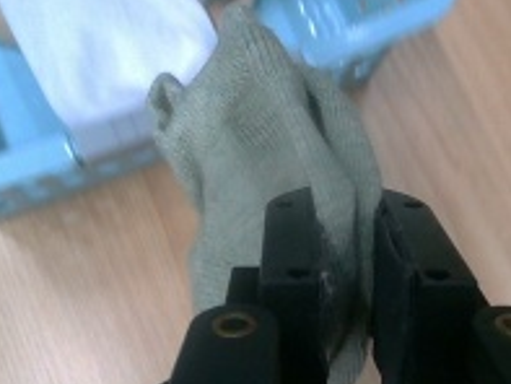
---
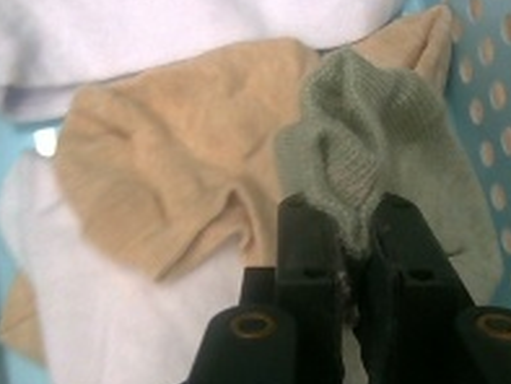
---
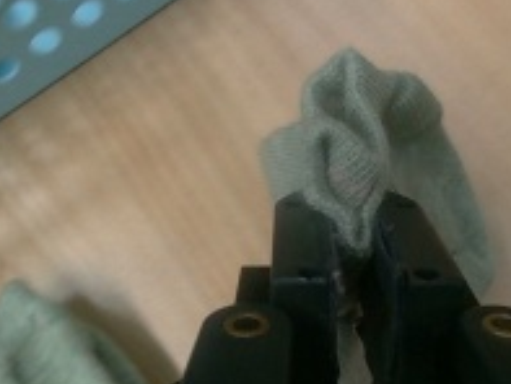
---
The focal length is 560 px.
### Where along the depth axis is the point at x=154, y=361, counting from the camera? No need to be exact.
17 cm

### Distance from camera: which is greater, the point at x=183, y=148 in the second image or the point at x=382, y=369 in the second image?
the point at x=183, y=148 in the second image

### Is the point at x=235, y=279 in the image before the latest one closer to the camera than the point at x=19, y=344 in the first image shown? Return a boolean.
true

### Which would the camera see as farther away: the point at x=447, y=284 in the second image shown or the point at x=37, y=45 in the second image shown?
the point at x=37, y=45 in the second image shown

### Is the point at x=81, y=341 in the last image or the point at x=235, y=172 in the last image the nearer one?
the point at x=81, y=341 in the last image

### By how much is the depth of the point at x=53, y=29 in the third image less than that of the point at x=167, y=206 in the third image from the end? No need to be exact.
9 cm

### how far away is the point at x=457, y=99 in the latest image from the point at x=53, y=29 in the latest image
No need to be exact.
13 cm

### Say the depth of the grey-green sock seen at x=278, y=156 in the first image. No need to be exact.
10 cm

